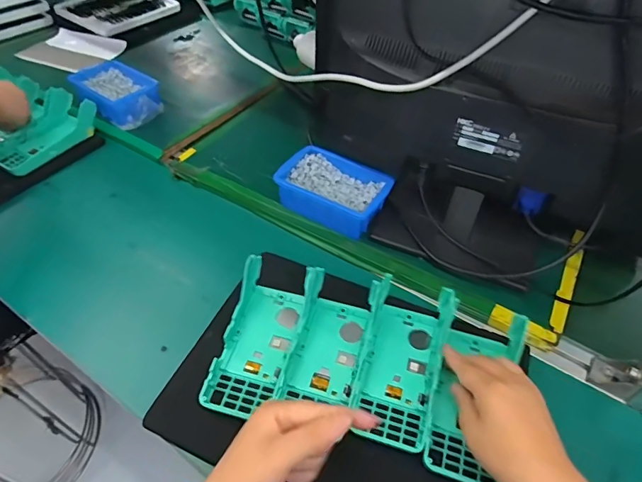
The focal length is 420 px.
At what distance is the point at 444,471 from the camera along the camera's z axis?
1.249 ft

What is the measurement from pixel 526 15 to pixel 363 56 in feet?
0.590

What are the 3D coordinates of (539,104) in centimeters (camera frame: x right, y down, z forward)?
(23.3, -14.5, 44.9)

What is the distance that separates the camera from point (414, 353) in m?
0.462

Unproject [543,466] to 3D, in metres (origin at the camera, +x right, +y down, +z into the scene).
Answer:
(0.170, 0.172, 0.321)

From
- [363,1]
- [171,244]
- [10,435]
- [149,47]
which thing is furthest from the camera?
[10,435]

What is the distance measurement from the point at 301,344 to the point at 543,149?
35.1 centimetres

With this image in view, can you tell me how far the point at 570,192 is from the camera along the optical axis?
49.1 cm

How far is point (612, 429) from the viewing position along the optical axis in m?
0.447

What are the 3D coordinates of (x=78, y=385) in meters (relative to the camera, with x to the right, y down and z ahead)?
(-0.638, 0.379, 1.107)

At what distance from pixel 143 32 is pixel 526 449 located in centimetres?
112.3

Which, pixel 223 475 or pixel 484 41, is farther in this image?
pixel 484 41

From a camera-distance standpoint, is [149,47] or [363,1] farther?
[149,47]

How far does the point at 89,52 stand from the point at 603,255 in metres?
1.129

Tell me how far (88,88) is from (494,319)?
0.775 meters

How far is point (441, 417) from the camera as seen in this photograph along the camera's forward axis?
0.418 meters

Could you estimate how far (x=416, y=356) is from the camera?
46.0 cm

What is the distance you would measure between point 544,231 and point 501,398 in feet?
0.855

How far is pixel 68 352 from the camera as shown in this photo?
2.542 feet

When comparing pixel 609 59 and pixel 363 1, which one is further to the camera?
pixel 363 1

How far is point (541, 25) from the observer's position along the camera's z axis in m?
0.417

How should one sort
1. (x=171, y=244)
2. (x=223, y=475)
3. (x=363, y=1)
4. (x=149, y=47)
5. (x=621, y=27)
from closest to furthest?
(x=223, y=475)
(x=621, y=27)
(x=363, y=1)
(x=171, y=244)
(x=149, y=47)

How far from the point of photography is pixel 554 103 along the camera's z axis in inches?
17.40
